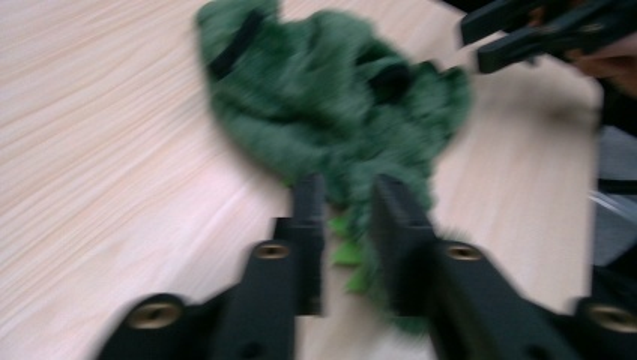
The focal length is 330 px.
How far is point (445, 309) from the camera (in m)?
0.067
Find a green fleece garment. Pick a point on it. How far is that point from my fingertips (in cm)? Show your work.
Where the fingertips would meet: pixel (346, 201), depth ~ 11.4 cm
Green fleece garment: pixel (301, 108), depth ~ 21.6 cm
Forward = object depth - fingertip depth = 21.6 - 11.4 = 10.2 cm
Right of the fingertips ~ -2.1 cm
Down from the fingertips ~ -5.5 cm
Total distance = sqrt(forward**2 + right**2 + down**2) = sqrt(10.2**2 + (-2.1)**2 + (-5.5)**2) = 11.8 cm
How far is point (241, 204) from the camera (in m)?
0.203
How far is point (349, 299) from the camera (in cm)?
18.5
